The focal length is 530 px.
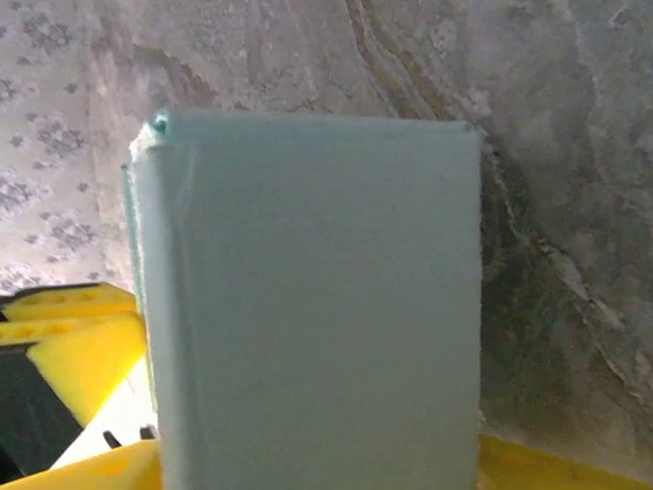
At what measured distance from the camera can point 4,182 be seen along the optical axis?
0.596 metres

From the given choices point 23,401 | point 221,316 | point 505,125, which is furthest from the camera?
point 23,401

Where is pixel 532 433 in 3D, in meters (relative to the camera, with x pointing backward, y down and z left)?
(-0.094, 0.033, -0.036)

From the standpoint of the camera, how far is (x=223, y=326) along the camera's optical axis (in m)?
0.062

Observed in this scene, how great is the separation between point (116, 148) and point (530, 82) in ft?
1.409

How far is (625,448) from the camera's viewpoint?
0.079 meters

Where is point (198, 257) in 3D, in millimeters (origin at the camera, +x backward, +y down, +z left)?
(-60, 1, 15)

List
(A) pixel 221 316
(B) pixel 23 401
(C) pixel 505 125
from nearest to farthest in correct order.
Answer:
(A) pixel 221 316 < (C) pixel 505 125 < (B) pixel 23 401

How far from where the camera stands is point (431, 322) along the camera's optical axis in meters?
0.068

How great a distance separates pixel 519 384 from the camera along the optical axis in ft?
0.311

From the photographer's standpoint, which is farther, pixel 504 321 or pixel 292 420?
pixel 504 321

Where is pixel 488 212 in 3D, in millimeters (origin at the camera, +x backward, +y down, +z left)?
(-97, -6, -29)

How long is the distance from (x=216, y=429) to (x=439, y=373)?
2.9 cm

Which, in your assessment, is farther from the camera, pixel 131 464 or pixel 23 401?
pixel 23 401

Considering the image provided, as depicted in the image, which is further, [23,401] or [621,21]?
[23,401]

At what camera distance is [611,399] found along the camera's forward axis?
0.080 meters

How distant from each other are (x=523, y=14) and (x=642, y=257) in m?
0.042

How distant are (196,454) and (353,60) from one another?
97 millimetres

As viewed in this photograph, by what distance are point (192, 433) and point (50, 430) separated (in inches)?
5.93

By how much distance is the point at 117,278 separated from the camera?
0.573m

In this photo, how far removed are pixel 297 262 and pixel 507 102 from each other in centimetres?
5.0

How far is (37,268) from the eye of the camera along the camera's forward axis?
638 mm

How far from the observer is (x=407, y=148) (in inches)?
2.55
